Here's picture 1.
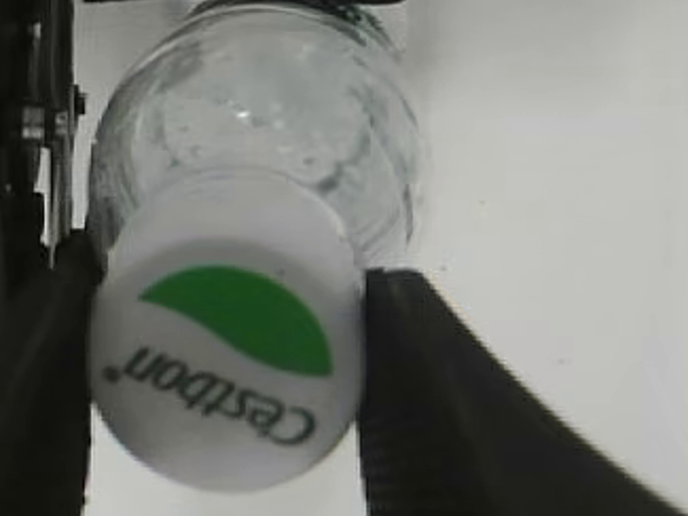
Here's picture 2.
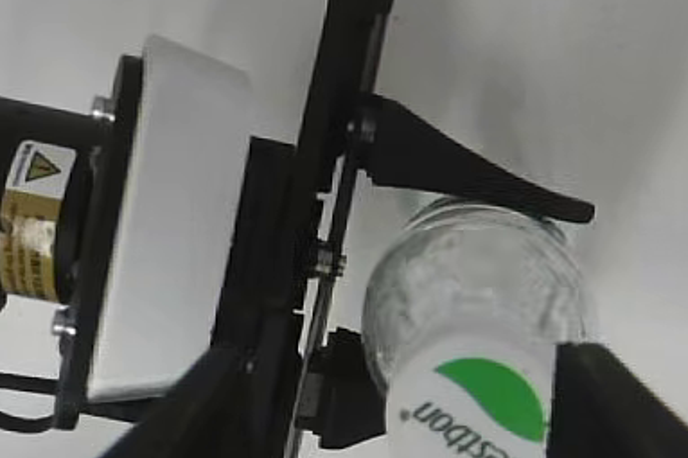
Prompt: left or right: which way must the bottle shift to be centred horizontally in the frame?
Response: left

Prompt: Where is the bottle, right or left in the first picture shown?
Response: left

